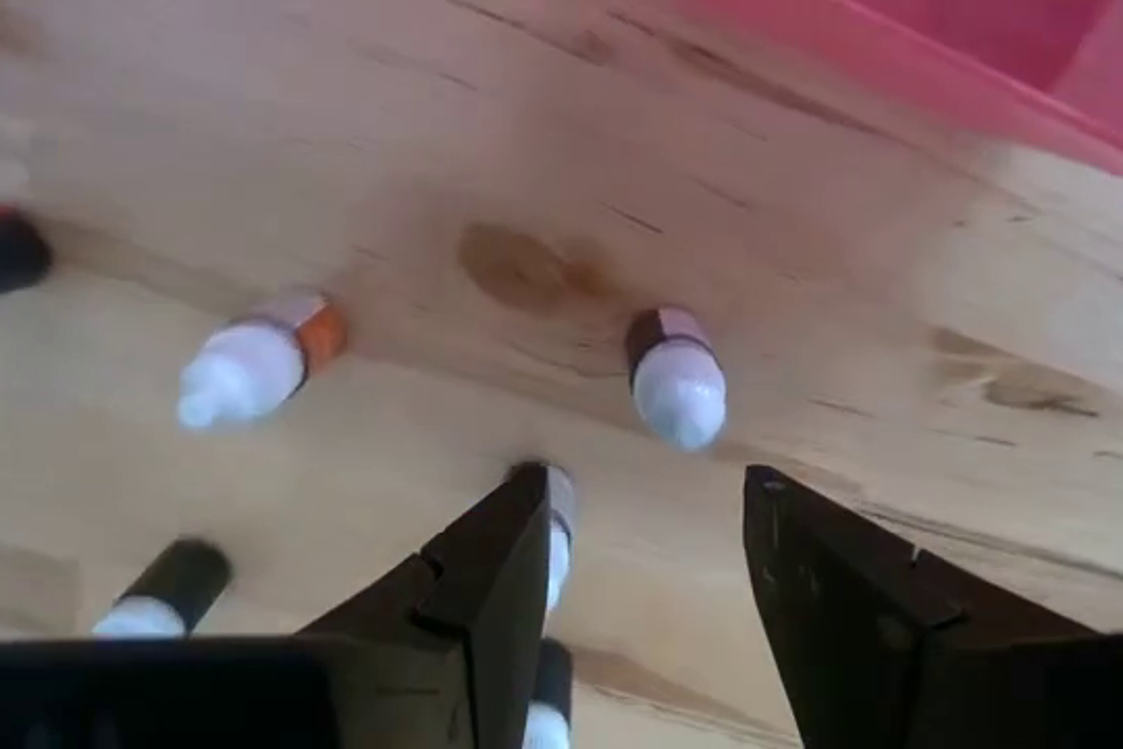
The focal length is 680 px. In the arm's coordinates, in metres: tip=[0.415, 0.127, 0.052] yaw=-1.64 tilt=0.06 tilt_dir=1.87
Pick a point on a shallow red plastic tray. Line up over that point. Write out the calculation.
Shallow red plastic tray: pixel (1099, 80)
Spot straight below the gripper: (649, 439)
Gap right in the image ≈ 0.091 m
Gap up in the image ≈ 0.064 m
Image right, in the arm's axes = (cos(yaw), sin(yaw)) = (cos(-1.64), sin(-1.64)) = (-0.069, -0.998)
Image up, in the arm's axes = (-sin(yaw), cos(yaw)) = (0.998, -0.069)
Move = gap right · image right + gap up · image up = 0.091 · (-0.069, -0.998) + 0.064 · (0.998, -0.069) = (0.058, -0.095) m
New position = tip + move = (0.415, 0.127) + (0.058, -0.095) = (0.473, 0.032) m
Length of the move = √(0.058² + (-0.095)²) = 0.111 m
Lined up already (within 0.02 m)? 0.111 ≥ 0.02, so no
